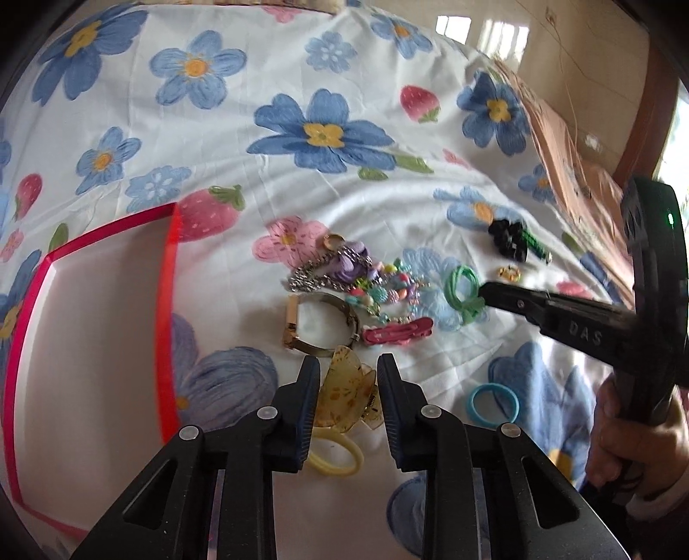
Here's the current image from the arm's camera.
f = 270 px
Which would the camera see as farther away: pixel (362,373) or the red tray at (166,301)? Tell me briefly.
The red tray at (166,301), by depth.
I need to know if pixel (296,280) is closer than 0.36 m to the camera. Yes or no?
yes
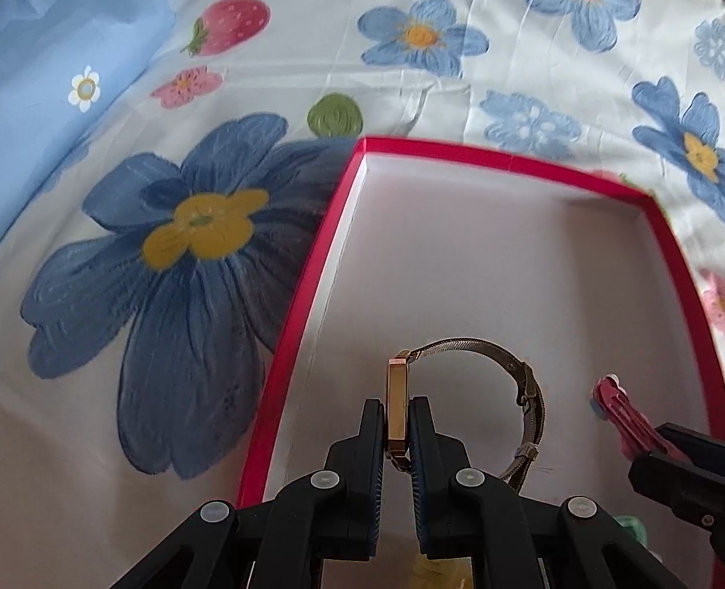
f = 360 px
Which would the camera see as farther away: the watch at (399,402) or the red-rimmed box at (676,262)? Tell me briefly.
The red-rimmed box, by depth.
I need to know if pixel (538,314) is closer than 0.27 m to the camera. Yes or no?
yes
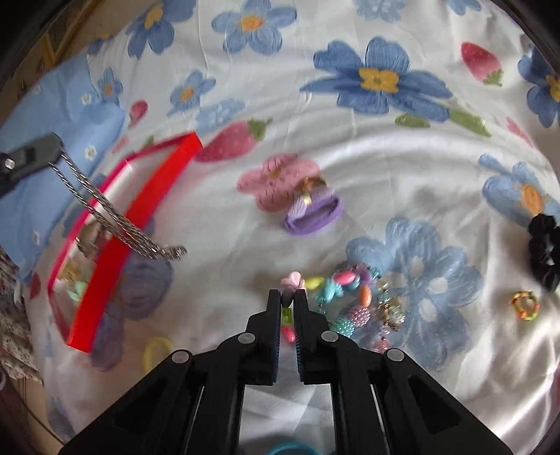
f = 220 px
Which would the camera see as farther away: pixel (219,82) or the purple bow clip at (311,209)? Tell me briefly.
Pixel (219,82), by depth.
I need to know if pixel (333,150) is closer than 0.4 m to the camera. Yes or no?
yes
